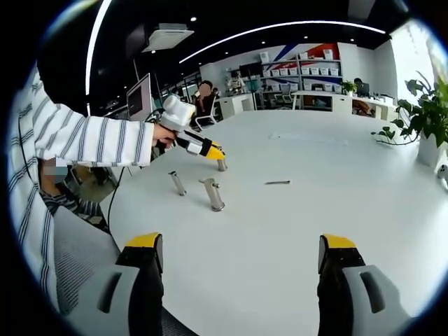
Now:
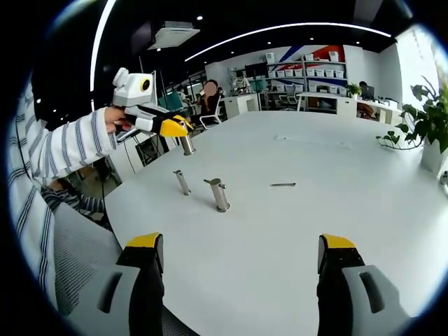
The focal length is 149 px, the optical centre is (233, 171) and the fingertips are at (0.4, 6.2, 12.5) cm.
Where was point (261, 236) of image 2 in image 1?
[256, 235]
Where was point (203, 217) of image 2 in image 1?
[199, 217]
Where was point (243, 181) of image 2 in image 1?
[238, 180]
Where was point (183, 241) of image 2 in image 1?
[180, 241]
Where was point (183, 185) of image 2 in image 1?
[179, 185]
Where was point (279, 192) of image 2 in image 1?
[274, 190]
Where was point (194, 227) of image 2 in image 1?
[190, 227]
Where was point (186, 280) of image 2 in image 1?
[183, 279]
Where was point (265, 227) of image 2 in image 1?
[260, 226]
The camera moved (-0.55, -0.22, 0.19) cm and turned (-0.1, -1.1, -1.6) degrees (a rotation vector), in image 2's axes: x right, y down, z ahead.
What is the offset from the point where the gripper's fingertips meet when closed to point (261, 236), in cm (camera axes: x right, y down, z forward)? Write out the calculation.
Same point in image 1: (256, 235)
Lens distortion: small
Without the rotation = (256, 235) rotated by (0.1, 1.1, 1.6) degrees = (257, 236)
Shift in x = 257 - 261 = -4 px, too small to triangulate
Depth by eye ≈ 21.1 cm
Right of the camera ≈ 4.3 cm
Down from the camera ≈ 10.1 cm
From the fingertips = (right, down, depth) - fingertips = (4.3, 10.1, 21.1) - (0.4, 6.2, 12.5) = (3.9, 3.9, 8.6) cm
Between the fingers? no
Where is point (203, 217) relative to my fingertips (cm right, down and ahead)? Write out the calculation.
Same point in image 1: (199, 217)
Lens distortion: small
Without the rotation = (199, 217) rotated by (0.1, 1.1, 1.6) degrees = (201, 216)
Shift in x = 201 - 203 = -2 px, too small to triangulate
Depth by eye ≈ 26.9 cm
Right of the camera ≈ -5.7 cm
Down from the camera ≈ 8.7 cm
From the fingertips = (right, down, depth) - fingertips = (-5.7, 8.7, 26.9) - (0.4, 6.2, 12.5) = (-6.1, 2.5, 14.4) cm
Between the fingers? no
